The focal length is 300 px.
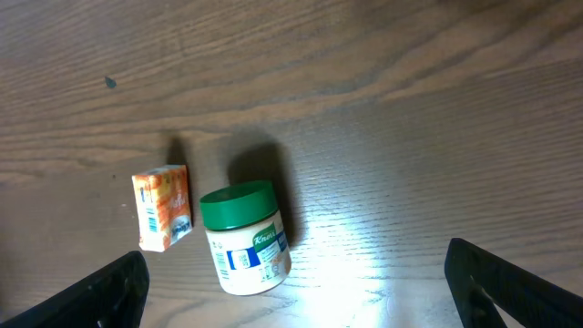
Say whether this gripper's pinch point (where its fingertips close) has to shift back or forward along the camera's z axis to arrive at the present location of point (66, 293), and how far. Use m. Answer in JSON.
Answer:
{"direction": "back", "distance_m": 0.027}

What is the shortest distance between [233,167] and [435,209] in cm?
18.7

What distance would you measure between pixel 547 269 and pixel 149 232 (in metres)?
0.34

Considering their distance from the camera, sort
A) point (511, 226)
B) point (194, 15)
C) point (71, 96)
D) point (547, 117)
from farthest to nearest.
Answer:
1. point (71, 96)
2. point (194, 15)
3. point (511, 226)
4. point (547, 117)

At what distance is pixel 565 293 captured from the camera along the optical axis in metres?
0.06

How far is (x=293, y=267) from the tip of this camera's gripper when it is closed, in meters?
0.21

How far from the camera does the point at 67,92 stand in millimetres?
333

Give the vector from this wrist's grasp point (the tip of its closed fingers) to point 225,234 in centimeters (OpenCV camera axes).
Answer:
(-5.0, 2.1, 13.7)

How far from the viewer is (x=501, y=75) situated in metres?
0.22

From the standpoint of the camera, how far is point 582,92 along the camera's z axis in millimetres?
205

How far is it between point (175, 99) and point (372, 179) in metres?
0.21

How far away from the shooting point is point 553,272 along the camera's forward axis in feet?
0.76

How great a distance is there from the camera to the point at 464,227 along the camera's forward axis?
244 mm

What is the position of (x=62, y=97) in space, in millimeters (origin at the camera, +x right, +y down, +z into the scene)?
(-261, -75, 337)

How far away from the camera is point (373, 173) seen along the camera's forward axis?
0.26m

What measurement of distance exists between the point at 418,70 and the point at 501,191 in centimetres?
11.6

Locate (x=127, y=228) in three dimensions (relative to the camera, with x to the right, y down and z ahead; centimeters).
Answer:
(-19.1, 7.8, 34.9)

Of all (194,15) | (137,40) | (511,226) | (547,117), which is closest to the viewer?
(547,117)

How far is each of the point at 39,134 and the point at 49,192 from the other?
75 millimetres

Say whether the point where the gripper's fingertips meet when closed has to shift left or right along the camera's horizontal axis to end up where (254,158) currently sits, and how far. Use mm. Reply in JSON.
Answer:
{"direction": "left", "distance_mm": 33}

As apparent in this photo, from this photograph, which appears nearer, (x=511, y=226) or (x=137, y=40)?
(x=511, y=226)

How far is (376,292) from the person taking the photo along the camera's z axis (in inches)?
10.91

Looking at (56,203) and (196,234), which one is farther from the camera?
(56,203)

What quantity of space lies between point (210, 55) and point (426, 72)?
18.9cm

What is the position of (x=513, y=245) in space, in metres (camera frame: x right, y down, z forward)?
(0.182, 0.067, 0.237)

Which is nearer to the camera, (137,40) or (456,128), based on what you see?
(456,128)

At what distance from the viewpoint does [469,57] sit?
22.0 centimetres
